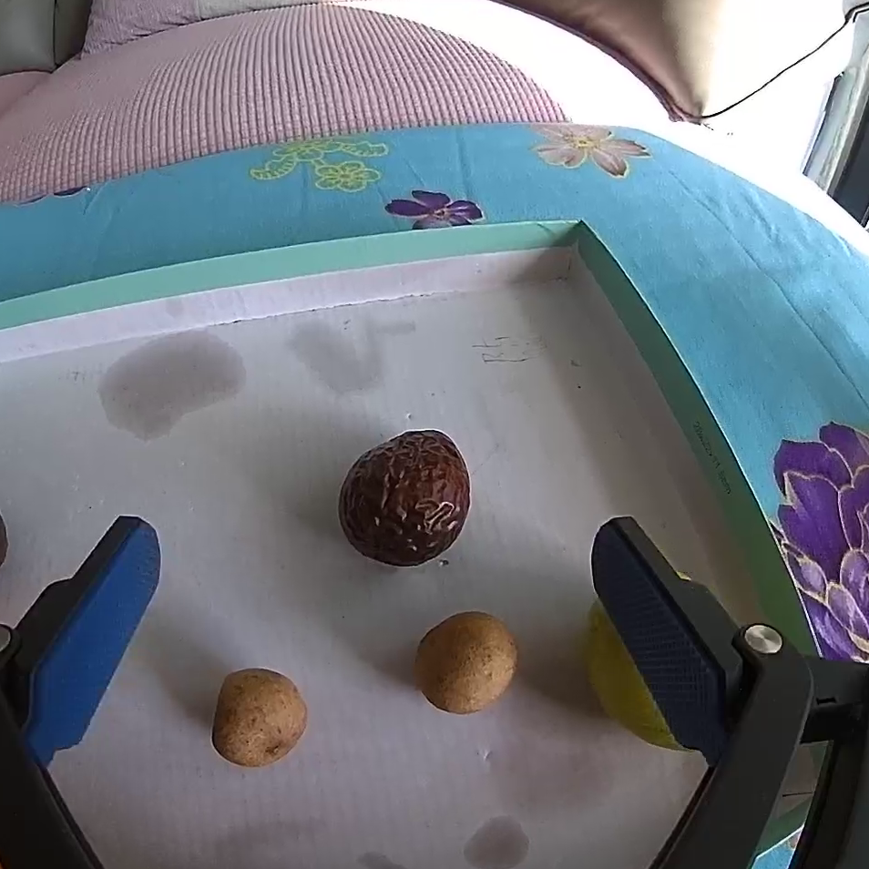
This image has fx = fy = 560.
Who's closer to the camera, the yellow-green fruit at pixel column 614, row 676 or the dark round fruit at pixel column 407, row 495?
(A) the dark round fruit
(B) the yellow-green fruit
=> (B) the yellow-green fruit
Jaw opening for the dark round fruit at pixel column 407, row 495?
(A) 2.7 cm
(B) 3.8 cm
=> (B) 3.8 cm
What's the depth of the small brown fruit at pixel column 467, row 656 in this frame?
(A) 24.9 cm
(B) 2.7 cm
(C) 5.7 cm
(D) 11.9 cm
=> (D) 11.9 cm
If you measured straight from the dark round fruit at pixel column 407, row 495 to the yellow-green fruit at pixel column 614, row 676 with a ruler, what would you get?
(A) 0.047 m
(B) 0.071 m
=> (B) 0.071 m
